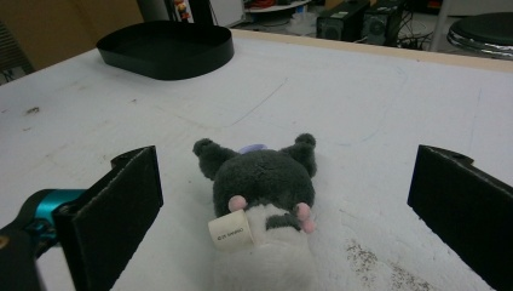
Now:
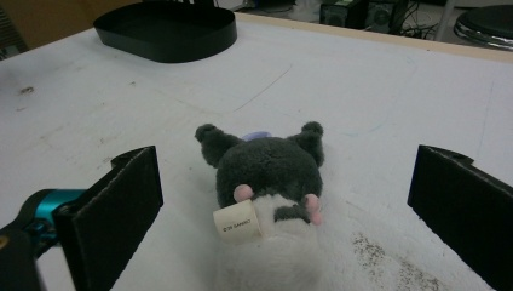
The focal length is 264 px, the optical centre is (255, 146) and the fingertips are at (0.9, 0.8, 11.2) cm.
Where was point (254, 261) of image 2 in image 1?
[247, 267]
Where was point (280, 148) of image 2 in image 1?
[272, 160]
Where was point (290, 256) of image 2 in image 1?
[281, 262]
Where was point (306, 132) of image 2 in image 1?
[299, 144]
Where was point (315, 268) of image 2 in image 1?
[305, 273]
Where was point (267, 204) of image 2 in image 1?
[259, 213]
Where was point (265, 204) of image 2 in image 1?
[258, 213]
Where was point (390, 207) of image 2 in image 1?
[382, 214]
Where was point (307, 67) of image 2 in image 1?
[302, 80]
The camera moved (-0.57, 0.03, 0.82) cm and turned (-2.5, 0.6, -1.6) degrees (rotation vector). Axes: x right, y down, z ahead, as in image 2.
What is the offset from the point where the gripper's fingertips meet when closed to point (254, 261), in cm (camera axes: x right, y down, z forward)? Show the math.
In image 1: (247, 267)
Lens distortion: small
Without the rotation = (247, 267) rotated by (2.5, -0.6, 1.6) degrees = (241, 253)
Disparity in x = 241 - 254 = -13 px
Pixels from centre = 241 - 255 = -14 px
Depth = (focal length × move right - pixels from centre × move ahead) / disparity = (264 × (-0.57) - (-14) × 0.82) / (-13) = (-150.48 - (-11.48)) / (-13) = -139 / (-13) = 10.7 cm
Right of the camera = (x - centre x) × depth / focal length = (254 - 255) × 10.7 / 264 = 0.0 cm
Down from the camera = (y - centre y) × depth / focal length = (261 - 146) × 10.7 / 264 = 4.7 cm
From the fingertips = (right, down, depth) - fingertips = (0.0, 4.7, 10.7) - (0.9, 0.8, 11.2) = (-0.9, 3.9, -0.5) cm
If I closed now, would that point be between the fingertips? no
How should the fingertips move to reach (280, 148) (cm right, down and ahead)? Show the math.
In image 1: (272, 160)
Lens distortion: small
Without the rotation = (272, 160) rotated by (2.5, -0.6, 1.6) degrees = (269, 149)
Disparity in x = 269 - 280 = -11 px
Pixels from centre = 269 - 255 = 14 px
Depth = (focal length × move right - pixels from centre × move ahead) / disparity = (264 × (-0.57) - 14 × 0.82) / (-11) = (-150.48 - 11.48) / (-11) = -161.96 / (-11) = 14.7 cm
Right of the camera = (x - centre x) × depth / focal length = (280 - 255) × 14.7 / 264 = 1.4 cm
Down from the camera = (y - centre y) × depth / focal length = (148 - 146) × 14.7 / 264 = 0.1 cm
From the fingertips = (right, down, depth) - fingertips = (1.4, 0.1, 14.7) - (0.9, 0.8, 11.2) = (0.5, -0.7, 3.5) cm
If I closed now, would that point be between the fingertips? no
